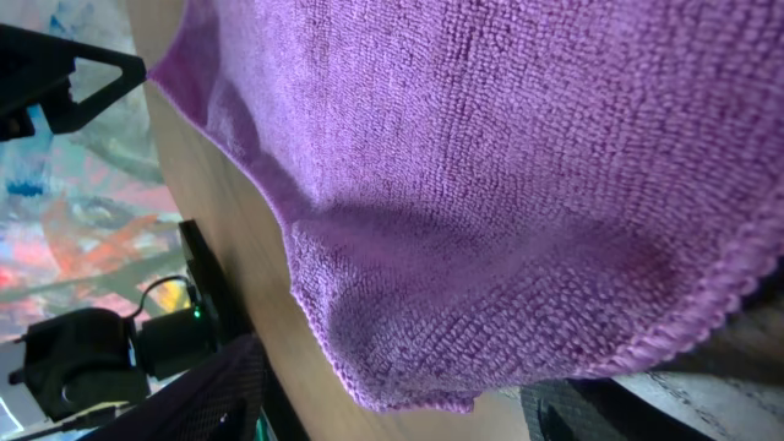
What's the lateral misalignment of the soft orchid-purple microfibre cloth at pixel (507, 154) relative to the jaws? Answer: 26 mm right.
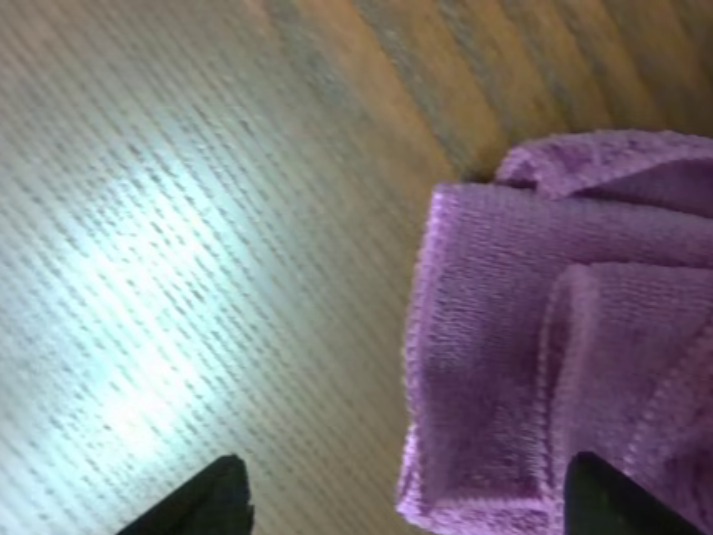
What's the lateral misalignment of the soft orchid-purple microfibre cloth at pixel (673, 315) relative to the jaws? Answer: 56 mm right.
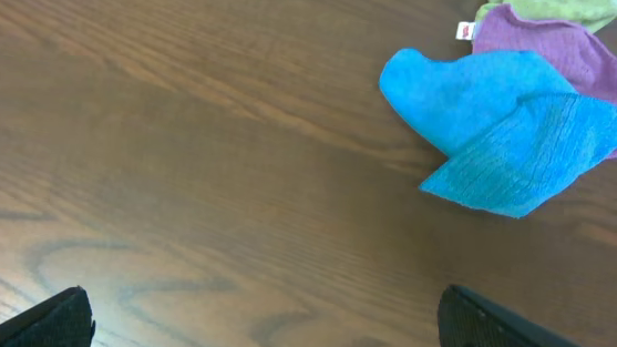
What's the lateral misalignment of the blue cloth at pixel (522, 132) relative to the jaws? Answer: 275 mm right.
